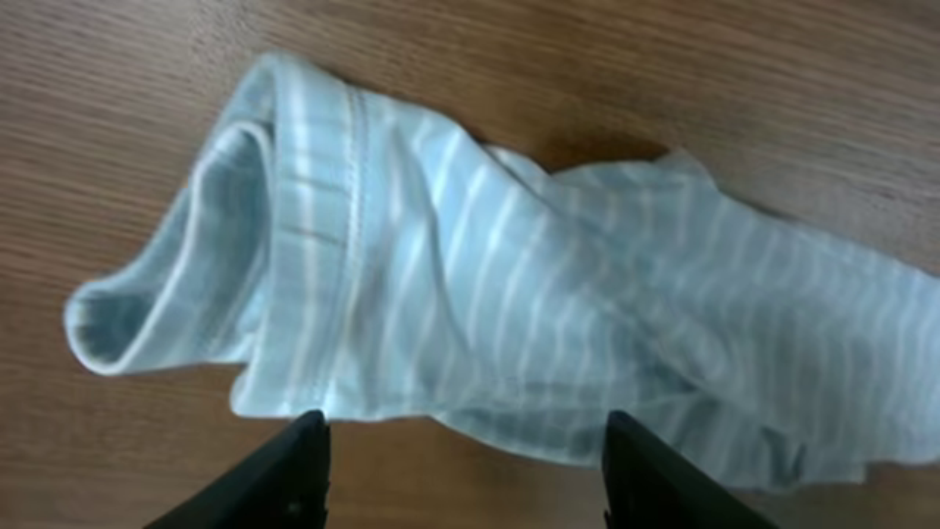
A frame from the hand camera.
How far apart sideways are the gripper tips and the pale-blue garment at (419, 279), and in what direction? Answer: The side offset from the fingertips to the pale-blue garment works out to 0.014m left.
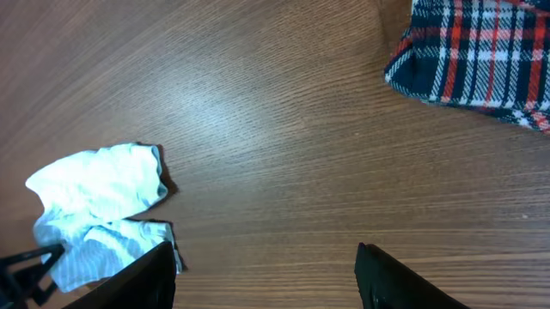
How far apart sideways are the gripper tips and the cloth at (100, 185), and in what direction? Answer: The side offset from the fingertips to the cloth at (100, 185) works out to 0.235m left.
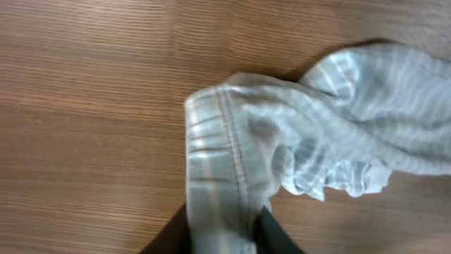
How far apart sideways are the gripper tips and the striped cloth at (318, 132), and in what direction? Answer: The side offset from the fingertips to the striped cloth works out to 0.076m right.
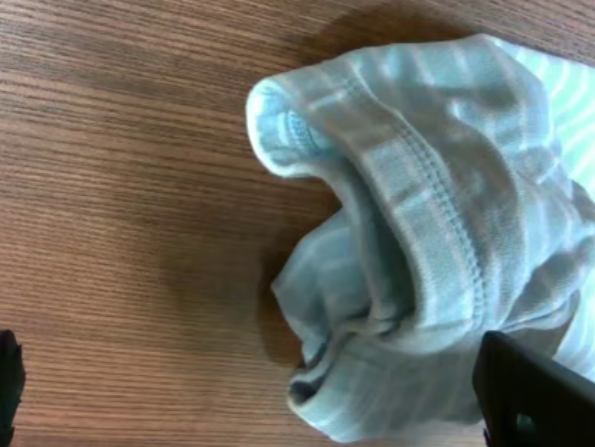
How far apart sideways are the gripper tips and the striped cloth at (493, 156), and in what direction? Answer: The side offset from the fingertips to the striped cloth works out to 0.064m right.
